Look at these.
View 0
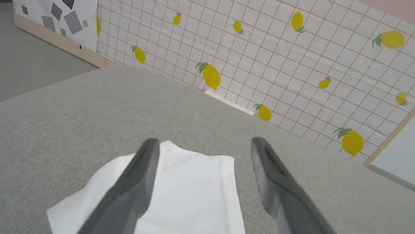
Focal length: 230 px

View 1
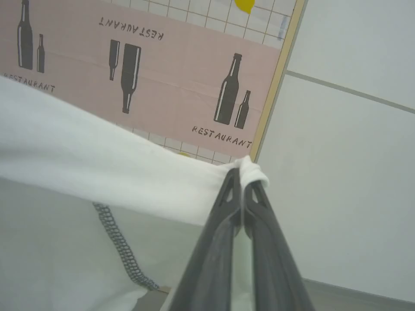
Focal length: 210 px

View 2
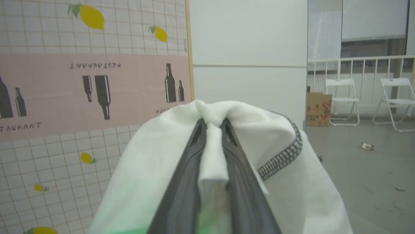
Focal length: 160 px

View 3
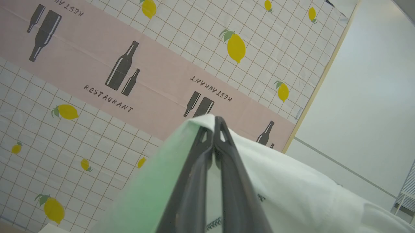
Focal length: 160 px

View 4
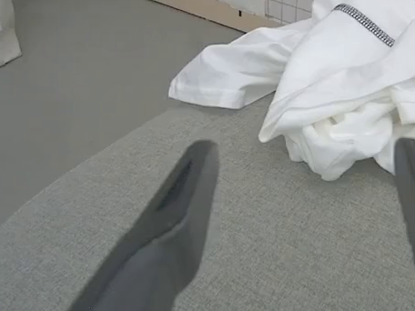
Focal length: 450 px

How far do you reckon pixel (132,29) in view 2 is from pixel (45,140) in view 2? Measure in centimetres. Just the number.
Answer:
54.3
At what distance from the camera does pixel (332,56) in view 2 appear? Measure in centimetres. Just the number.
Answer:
304.6
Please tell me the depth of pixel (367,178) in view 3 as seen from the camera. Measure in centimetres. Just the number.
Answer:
86.9
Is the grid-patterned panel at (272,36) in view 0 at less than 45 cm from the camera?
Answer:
No
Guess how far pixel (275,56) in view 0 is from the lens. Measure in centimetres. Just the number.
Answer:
85.3
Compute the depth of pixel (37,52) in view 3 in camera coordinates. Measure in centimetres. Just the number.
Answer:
54.4
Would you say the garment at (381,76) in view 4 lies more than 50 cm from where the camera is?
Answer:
No
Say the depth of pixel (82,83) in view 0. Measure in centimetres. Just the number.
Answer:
36.3
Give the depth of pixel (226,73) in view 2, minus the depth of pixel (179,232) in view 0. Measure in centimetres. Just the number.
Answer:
88.7
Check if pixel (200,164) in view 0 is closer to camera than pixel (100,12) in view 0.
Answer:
Yes
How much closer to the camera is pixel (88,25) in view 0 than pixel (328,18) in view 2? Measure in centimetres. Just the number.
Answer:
189.2
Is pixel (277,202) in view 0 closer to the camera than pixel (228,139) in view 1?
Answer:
Yes
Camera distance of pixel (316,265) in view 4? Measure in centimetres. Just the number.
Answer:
25.4
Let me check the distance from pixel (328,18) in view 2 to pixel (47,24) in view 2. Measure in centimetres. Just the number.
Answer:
405.8
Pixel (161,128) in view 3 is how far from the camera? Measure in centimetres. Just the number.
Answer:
60.5
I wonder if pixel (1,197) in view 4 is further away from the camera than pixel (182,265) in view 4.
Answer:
Yes
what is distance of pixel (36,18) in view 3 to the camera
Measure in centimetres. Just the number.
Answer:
53.1
